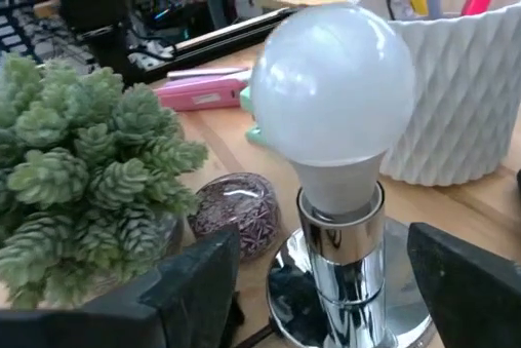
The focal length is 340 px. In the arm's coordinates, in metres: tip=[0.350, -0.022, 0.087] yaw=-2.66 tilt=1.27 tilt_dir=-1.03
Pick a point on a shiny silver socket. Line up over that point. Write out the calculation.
Shiny silver socket: pixel (341, 241)
Going straight down, the gripper lands at: (353, 343)
Offset right in the image ≈ 0.003 m
Offset up in the image ≈ 0.012 m
Image right, in the arm's axes = (cos(yaw), sin(yaw)) = (cos(-2.66), sin(-2.66)) = (-0.886, -0.463)
Image up, in the arm's axes = (-sin(yaw), cos(yaw)) = (0.463, -0.886)
Move = offset right × image right + offset up × image up = 0.003 × (-0.886, -0.463) + 0.012 × (0.463, -0.886) = (0.003, -0.012) m
Target = tip + move = (0.350, -0.022) + (0.003, -0.012) = (0.353, -0.034) m
Length of the move = √(0.003² + (-0.012)²) = 0.012 m
Lined up before moving (within 0.02 m)? 0.012 < 0.02, so yes
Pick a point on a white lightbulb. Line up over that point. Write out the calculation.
White lightbulb: pixel (334, 87)
Going straight down, the gripper lands at: (353, 343)
Offset right in the image ≈ 0.010 m, ignoring height (the point only appears left of the landing spot because of the viewpoint)
Offset up in the image ≈ 0.012 m
Image right, in the arm's axes = (cos(yaw), sin(yaw)) = (cos(-2.66), sin(-2.66)) = (-0.886, -0.463)
Image up, in the arm's axes = (-sin(yaw), cos(yaw)) = (0.463, -0.886)
Move = offset right × image right + offset up × image up = 0.010 × (-0.886, -0.463) + 0.012 × (0.463, -0.886) = (-0.003, -0.015) m
Target = tip + move = (0.350, -0.022) + (-0.003, -0.015) = (0.347, -0.037) m
Length of the move = √((-0.003)² + (-0.015)²) = 0.015 m
Lined up before moving (within 0.02 m)? 0.015 < 0.02, so yes
